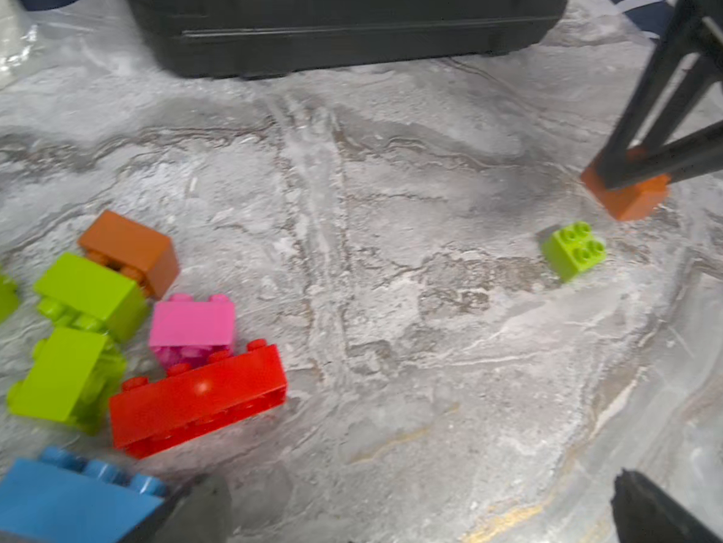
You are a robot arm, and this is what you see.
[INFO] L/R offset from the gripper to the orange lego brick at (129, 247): Left: 13.2 cm
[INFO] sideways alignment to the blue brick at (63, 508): Left: 12.1 cm
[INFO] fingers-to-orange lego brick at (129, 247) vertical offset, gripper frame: Up: 1.0 cm
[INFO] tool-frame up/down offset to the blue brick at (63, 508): Down: 4.4 cm
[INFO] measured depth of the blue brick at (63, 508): 14.0 cm
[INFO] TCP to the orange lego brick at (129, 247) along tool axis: 10.7 cm
